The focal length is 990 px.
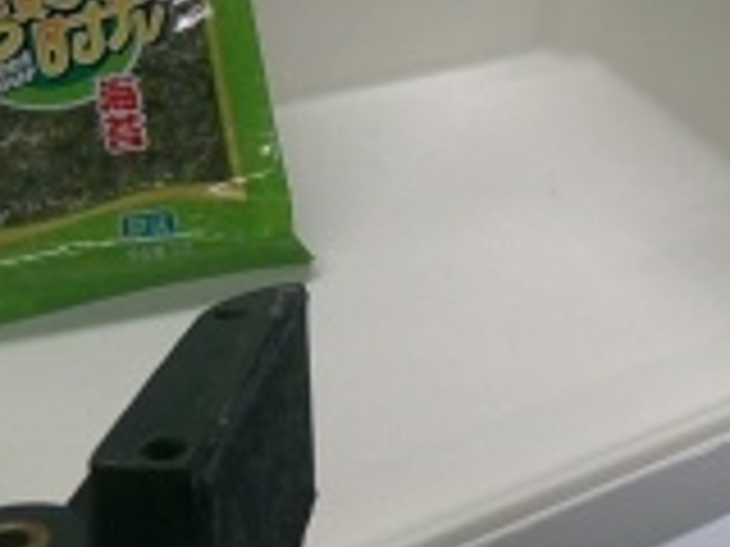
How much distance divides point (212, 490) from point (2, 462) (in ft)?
0.551

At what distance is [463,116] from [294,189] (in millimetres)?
70

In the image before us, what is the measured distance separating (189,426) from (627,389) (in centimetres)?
17.9

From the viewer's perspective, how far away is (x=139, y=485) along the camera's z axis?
0.073m

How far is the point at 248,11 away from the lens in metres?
0.267

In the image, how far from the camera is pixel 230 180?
262 mm

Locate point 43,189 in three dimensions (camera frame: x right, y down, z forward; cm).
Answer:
(-7.8, -2.0, 25.1)

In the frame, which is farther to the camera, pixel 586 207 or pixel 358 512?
pixel 586 207

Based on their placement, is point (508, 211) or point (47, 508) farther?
point (508, 211)

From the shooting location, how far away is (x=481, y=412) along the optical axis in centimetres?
23.3

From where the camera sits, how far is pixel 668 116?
335 mm

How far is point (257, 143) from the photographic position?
0.264m

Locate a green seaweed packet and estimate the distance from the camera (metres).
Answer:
(34,47), 0.256 metres

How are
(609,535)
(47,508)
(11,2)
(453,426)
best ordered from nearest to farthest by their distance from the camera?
(47,508) < (609,535) < (453,426) < (11,2)

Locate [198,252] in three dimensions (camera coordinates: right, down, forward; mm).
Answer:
(-42, -5, 259)

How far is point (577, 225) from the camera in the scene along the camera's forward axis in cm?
29.1

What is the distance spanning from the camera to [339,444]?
22.6 cm

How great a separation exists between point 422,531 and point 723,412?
70mm
